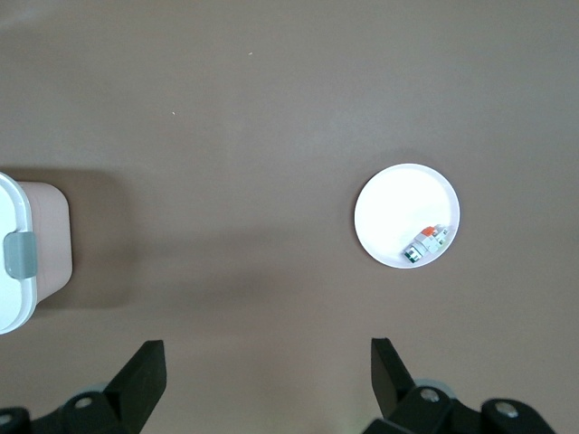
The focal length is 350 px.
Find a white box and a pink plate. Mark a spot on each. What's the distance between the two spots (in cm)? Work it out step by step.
White box: pixel (16, 298), depth ~ 48.3 cm
Pink plate: pixel (389, 203), depth ~ 62.0 cm
Offset across the image ~ 57.4 cm
Depth offset = 62.0 - 48.3 = 13.7 cm
Straight-line distance = sqrt(offset across the image**2 + depth offset**2) = sqrt(57.4**2 + 13.7**2) = 59.0 cm
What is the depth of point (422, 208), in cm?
62.2
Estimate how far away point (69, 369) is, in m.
0.67
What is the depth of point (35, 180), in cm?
61.9
